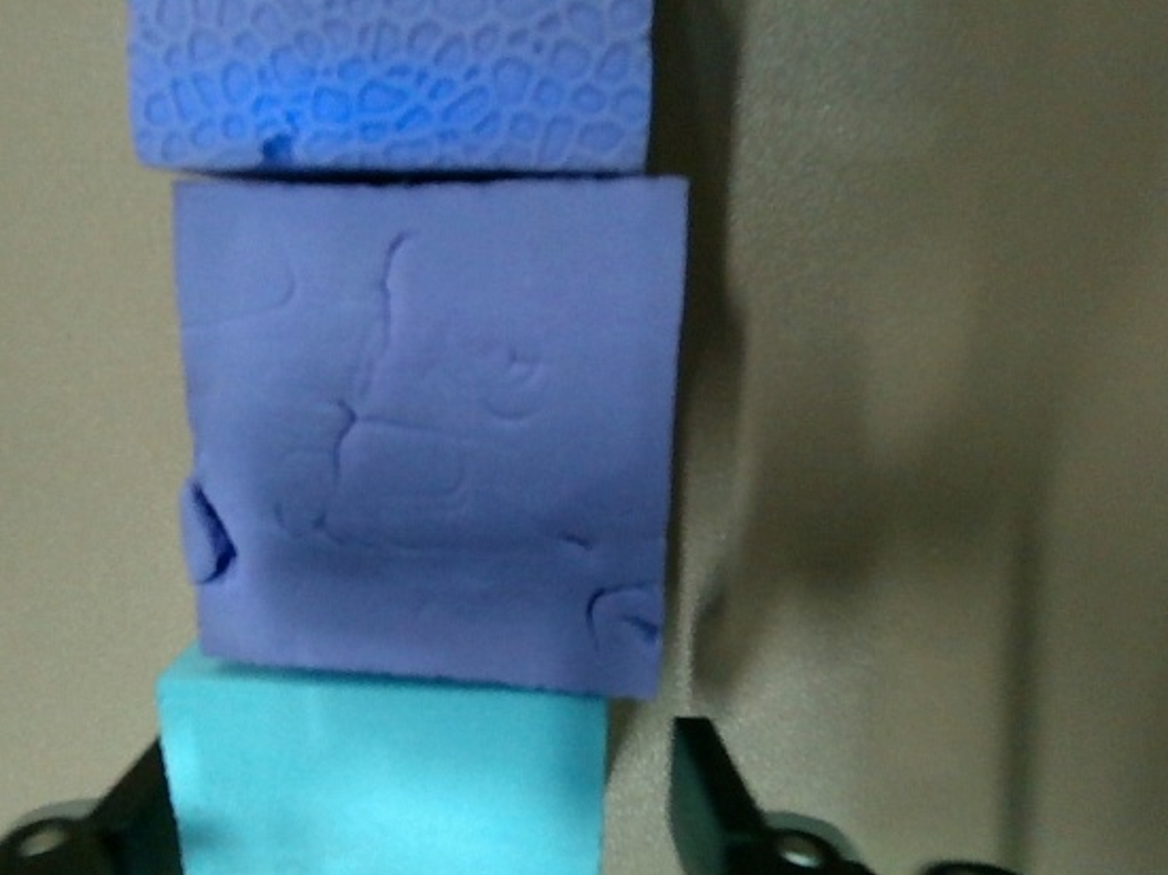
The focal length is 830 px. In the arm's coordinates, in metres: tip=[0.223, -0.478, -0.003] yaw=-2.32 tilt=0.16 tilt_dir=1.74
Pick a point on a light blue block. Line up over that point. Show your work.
Light blue block: at (387, 816)
Going straight down, the gripper lands at: (452, 745)
Gap right in the picture: about 0.001 m
Gap up in the picture: about 0.024 m (measured in the arm's xy plane; from this camera angle, the point appears below the landing spot)
Picture right, in the arm's axes = (cos(yaw), sin(yaw)) = (cos(-2.32), sin(-2.32)) = (-0.681, -0.732)
Picture up, in the arm's axes = (-sin(yaw), cos(yaw)) = (0.732, -0.681)
Move = gap right * picture right + gap up * picture up = 0.001 * (-0.681, -0.732) + 0.024 * (0.732, -0.681) = (0.017, -0.017) m
Target = tip + move = (0.223, -0.478) + (0.017, -0.017) = (0.240, -0.495) m
Length of the move = sqrt(0.017^2 + (-0.017)^2) = 0.024 m
Lined up to begin with (within 0.02 m)? 0.024 >= 0.02, so no
